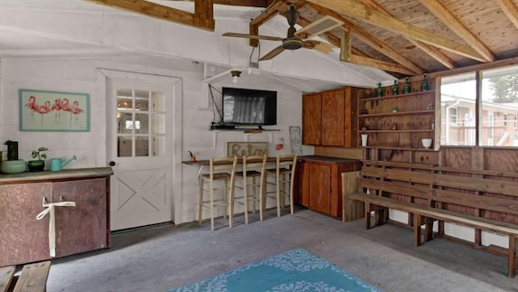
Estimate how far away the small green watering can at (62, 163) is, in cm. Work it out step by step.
Opposite edges: (49, 162), (76, 159)
Real size: about 30.9 cm
Size in the image = sqrt((76 - 49)^2 + (162 - 159)^2) = 27 px
Focal length: about 290 px
Distance from the camera = focal length * real size / size in the image = 290 * 30.9 / 27 = 331.9 cm
